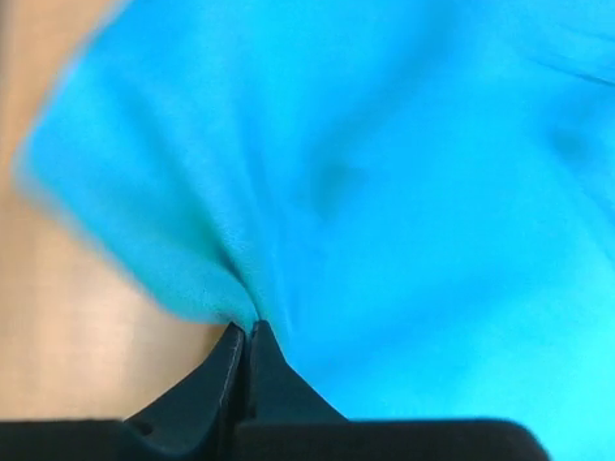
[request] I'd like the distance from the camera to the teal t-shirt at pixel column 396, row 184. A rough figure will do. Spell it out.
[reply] Eighteen centimetres
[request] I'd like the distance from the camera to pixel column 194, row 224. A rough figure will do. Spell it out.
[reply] Eighteen centimetres
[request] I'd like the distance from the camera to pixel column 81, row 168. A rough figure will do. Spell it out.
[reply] Seventeen centimetres
